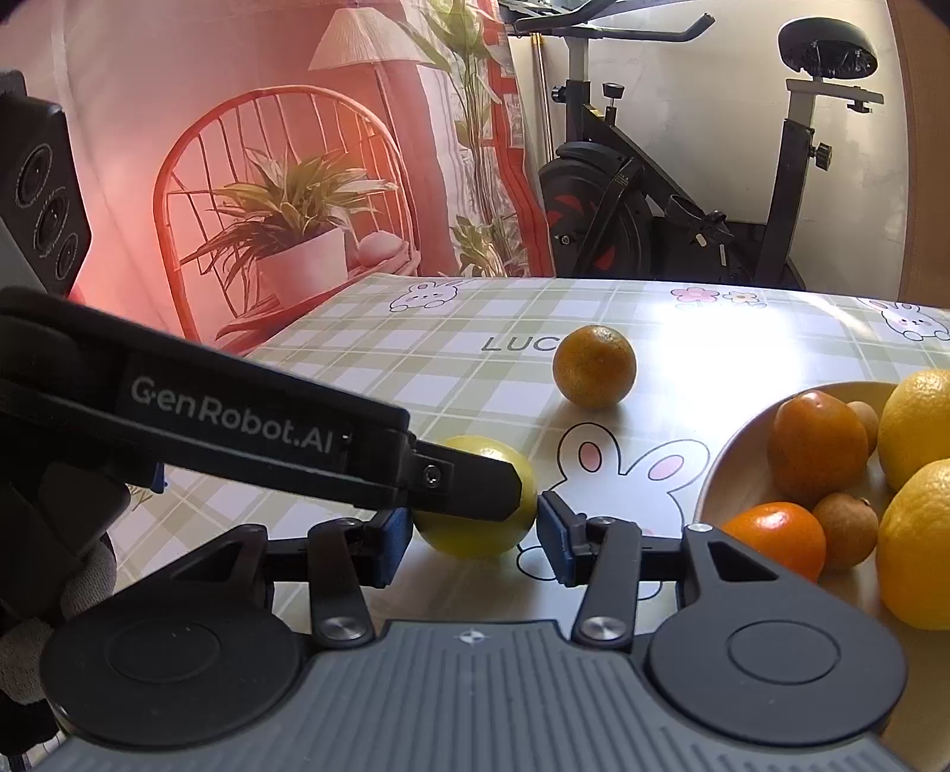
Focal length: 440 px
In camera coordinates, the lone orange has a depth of 0.210 metres.
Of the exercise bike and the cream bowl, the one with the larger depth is the exercise bike.
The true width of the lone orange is 0.043 metres.
